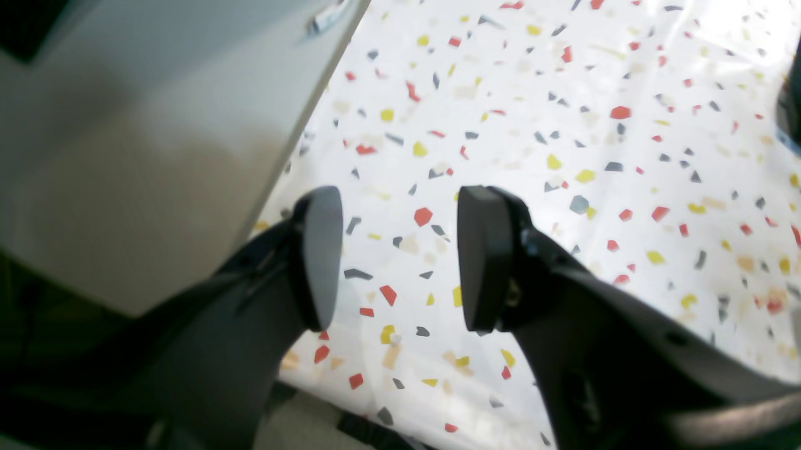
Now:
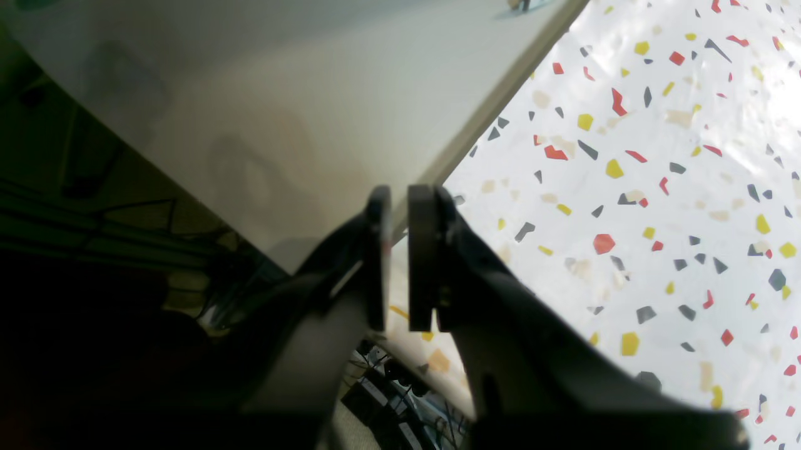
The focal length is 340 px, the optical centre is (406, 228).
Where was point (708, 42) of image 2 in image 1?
[481, 18]
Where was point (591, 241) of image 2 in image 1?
[412, 217]
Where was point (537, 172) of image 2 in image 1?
[353, 171]
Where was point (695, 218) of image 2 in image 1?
[493, 173]
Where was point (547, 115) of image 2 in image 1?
[351, 119]
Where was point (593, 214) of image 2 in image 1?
[409, 193]
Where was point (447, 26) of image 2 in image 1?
[252, 63]
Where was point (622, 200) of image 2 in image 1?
[431, 174]
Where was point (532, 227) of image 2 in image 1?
[358, 220]
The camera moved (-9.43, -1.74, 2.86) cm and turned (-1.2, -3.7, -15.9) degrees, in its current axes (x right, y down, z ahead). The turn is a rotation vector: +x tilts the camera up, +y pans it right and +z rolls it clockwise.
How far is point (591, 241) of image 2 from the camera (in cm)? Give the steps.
In image 1: (412, 217)
Lens distortion: small
Without the rotation = (412, 217) rotated by (1.2, 3.7, 15.9) degrees = (438, 215)
Disparity in x = 438 − 591 = -153 px
Pixels from centre = 438 − 406 = 32 px
Depth = (focal length × move right − pixels from centre × move ahead) / disparity = (340 × (-9.43) − 32 × 2.86) / (-153) = (-3206.2 − 91.52) / (-153) = -3297.72 / (-153) = 21.6 cm
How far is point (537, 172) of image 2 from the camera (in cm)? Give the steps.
In image 1: (353, 171)
Lens distortion: small
Without the rotation = (353, 171) rotated by (1.2, 3.7, 15.9) degrees = (393, 155)
Disparity in x = 393 − 537 = -144 px
Pixels from centre = 393 − 406 = -13 px
Depth = (focal length × move right − pixels from centre × move ahead) / disparity = (340 × (-9.43) − (-13) × 2.86) / (-144) = (-3206.2 − (-37.18)) / (-144) = -3169.02 / (-144) = 22.0 cm
